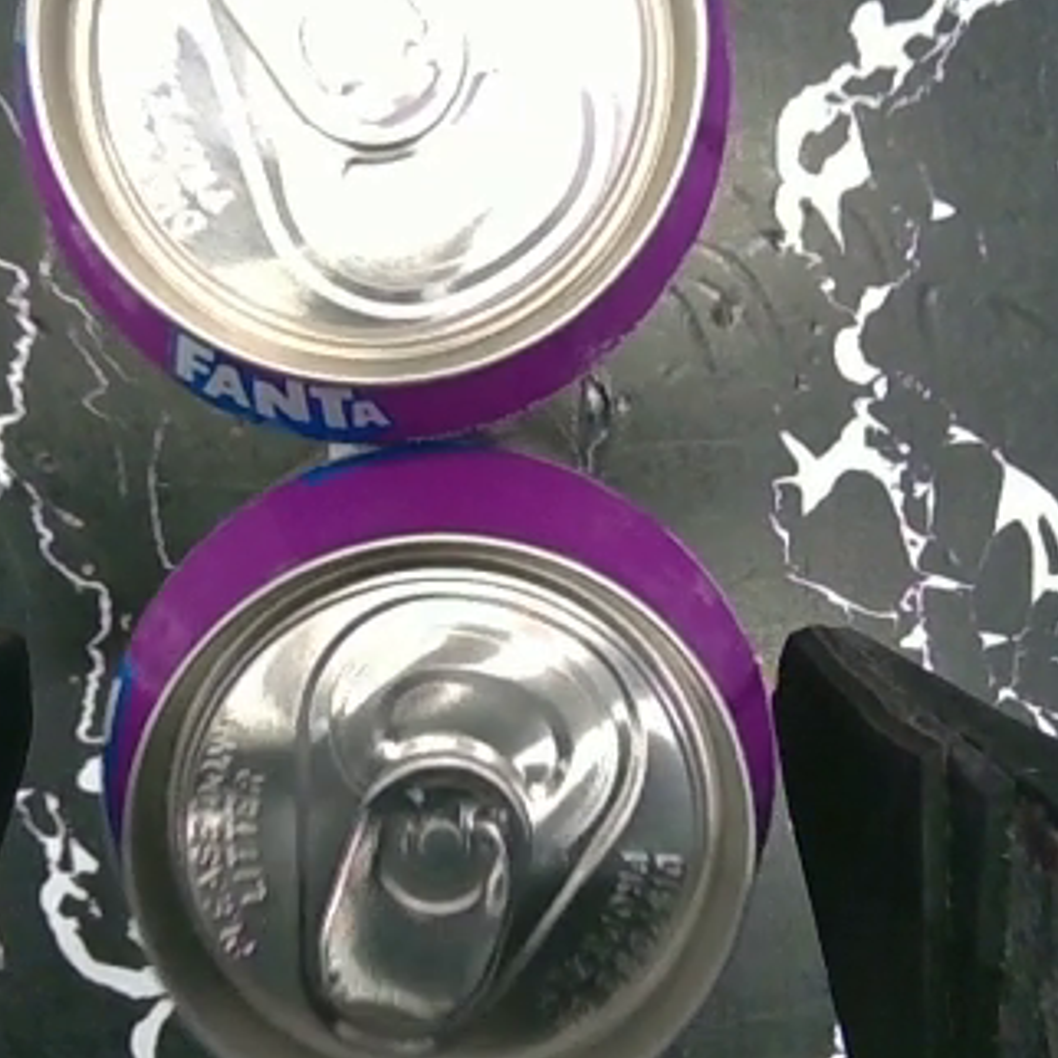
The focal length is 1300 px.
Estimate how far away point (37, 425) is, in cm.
21.8
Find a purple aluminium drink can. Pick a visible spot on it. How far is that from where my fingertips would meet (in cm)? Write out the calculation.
Where the fingertips would meet: at (405, 651), depth ≈ 14.9 cm
Purple aluminium drink can: at (376, 64), depth ≈ 10.2 cm
Ahead = object depth − fingertip depth = 10.2 − 14.9 = -4.7 cm
Right of the fingertips ≈ 0.0 cm
Down from the fingertips ≈ -5.1 cm
Total distance = √(ahead² + right² + down²) = √((-4.7)² + 0.0² + (-5.1)²) = 6.9 cm
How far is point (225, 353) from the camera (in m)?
0.106
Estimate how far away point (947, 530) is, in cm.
22.5
